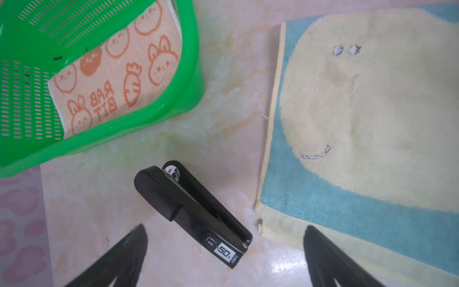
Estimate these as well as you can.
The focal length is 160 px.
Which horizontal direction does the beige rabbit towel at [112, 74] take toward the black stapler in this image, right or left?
Right.
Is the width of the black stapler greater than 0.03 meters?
Yes.
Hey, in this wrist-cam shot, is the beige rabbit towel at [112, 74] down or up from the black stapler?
Up.
